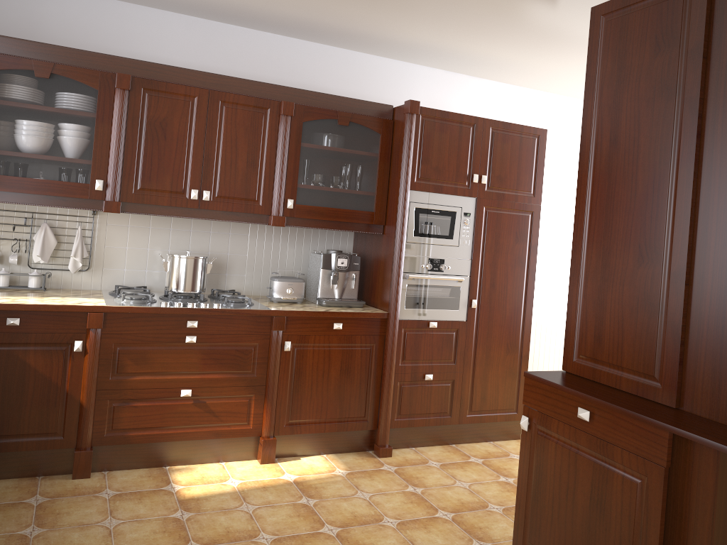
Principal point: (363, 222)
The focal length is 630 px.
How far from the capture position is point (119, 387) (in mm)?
3037

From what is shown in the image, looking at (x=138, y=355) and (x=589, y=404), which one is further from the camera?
(x=138, y=355)

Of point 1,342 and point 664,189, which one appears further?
point 1,342

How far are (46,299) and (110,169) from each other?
69 cm

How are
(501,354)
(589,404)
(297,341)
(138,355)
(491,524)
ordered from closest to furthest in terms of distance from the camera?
1. (589,404)
2. (491,524)
3. (138,355)
4. (297,341)
5. (501,354)

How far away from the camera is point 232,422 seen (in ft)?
10.7

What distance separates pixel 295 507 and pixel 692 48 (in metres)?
2.43

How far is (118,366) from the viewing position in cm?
303

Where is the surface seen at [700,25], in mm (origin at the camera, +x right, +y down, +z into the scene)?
(1060, -618, 1974)

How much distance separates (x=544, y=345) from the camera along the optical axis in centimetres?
485

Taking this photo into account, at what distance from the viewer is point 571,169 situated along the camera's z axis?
4920 millimetres

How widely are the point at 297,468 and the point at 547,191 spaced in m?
2.80

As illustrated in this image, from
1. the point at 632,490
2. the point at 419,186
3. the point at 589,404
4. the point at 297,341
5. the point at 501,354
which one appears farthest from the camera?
the point at 501,354

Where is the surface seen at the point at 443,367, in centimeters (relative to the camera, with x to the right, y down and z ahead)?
(48, 88, 380)

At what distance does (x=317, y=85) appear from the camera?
4.04 m

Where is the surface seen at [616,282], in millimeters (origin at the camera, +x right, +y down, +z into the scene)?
(885, 209, 2194)

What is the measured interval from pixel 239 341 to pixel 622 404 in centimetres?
197

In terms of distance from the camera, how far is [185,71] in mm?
3261

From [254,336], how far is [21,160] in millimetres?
1410

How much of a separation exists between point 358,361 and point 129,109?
1821 millimetres

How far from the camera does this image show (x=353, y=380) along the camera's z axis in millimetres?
3549

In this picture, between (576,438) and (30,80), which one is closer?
(576,438)

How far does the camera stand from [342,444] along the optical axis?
11.7ft
